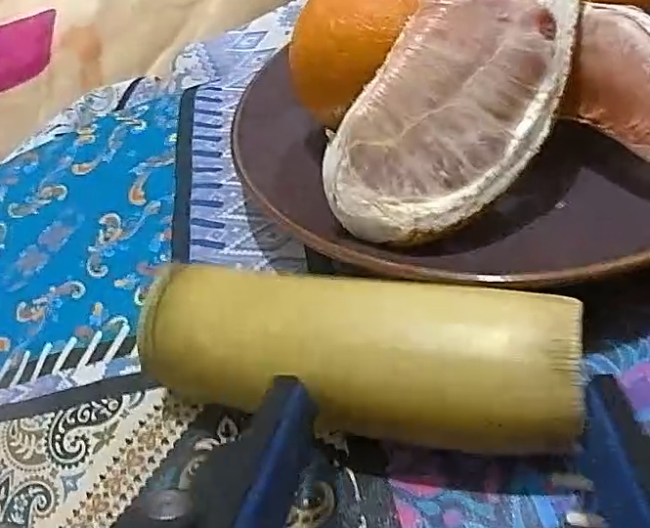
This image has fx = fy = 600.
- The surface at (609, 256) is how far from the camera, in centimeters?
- I'd estimate 13.0 centimetres.
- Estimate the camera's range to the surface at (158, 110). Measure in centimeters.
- 26.5 centimetres or so.
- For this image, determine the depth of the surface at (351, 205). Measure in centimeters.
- About 15.3 centimetres.
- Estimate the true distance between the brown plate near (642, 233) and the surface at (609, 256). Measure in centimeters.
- Straight line: 1.9 centimetres.
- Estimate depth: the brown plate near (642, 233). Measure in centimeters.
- Maybe 14.0 centimetres.
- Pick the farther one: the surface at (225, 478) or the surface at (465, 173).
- The surface at (465, 173) is farther.
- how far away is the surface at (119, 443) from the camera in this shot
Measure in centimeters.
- Looks like 15.6 centimetres.
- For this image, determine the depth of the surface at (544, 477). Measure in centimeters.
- Roughly 12.1 centimetres from the viewpoint.
